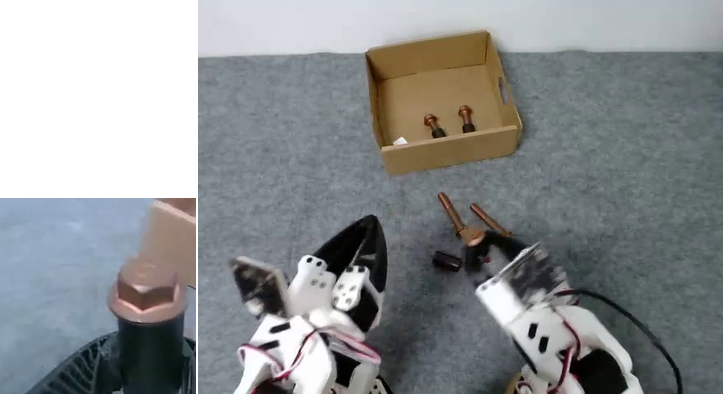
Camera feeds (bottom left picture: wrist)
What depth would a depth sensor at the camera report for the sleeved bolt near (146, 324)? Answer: About 0.101m.
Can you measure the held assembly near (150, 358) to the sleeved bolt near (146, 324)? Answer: About 0.014m.
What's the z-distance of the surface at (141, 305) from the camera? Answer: About 0.099m.
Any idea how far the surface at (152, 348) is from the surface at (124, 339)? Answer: About 0.008m.
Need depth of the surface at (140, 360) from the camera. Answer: About 0.110m.
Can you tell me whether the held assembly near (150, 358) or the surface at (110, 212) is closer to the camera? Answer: The held assembly near (150, 358).
